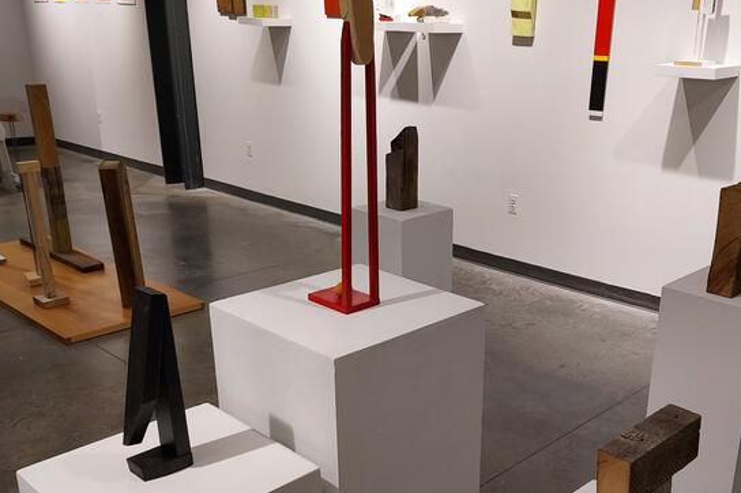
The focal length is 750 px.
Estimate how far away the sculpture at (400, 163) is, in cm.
281.0
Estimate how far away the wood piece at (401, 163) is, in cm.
281.0
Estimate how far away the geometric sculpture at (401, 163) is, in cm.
281.0
